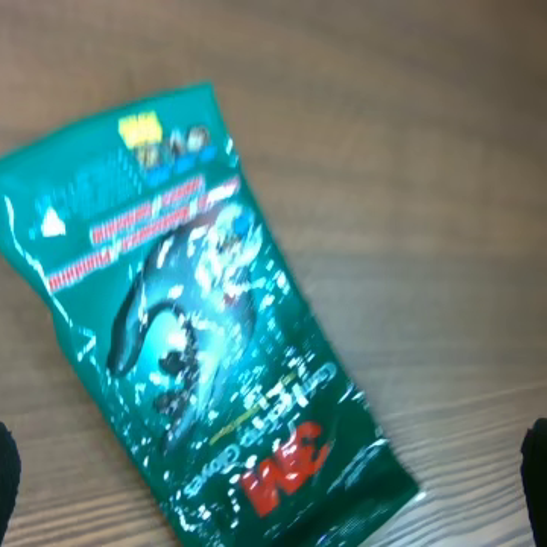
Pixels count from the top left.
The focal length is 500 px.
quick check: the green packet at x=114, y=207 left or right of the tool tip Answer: left
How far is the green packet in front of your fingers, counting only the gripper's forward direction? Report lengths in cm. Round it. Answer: 16
